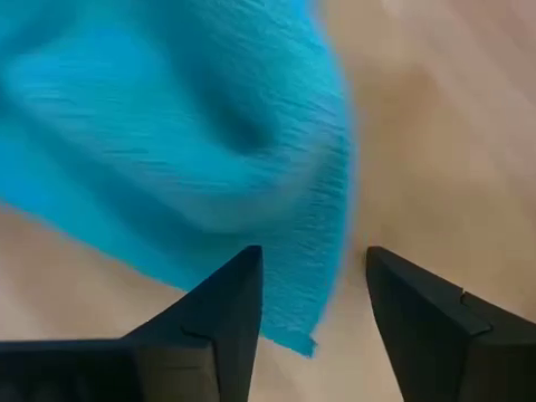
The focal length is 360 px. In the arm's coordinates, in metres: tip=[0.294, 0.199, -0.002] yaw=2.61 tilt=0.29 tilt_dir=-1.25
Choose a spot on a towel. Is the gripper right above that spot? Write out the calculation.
Towel: pixel (308, 302)
Going straight down, the gripper lands at: (328, 258)
Error right in the image ≈ -0.007 m
Error up in the image ≈ -0.014 m
Image right, in the arm's axes = (cos(yaw), sin(yaw)) = (cos(2.61), sin(2.61)) = (-0.862, 0.507)
Image up, in the arm's axes = (-sin(yaw), cos(yaw)) = (-0.507, -0.862)
Move = error right × image right + error up × image up = -0.007 × (-0.862, 0.507) + (-0.014) × (-0.507, -0.862) = (0.013, 0.009) m
New position = tip + move = (0.294, 0.199) + (0.013, 0.009) = (0.307, 0.208) m
Length of the move = √(0.013² + 0.009²) = 0.016 m
Lined up (within 0.02 m)? 0.016 < 0.02, so yes
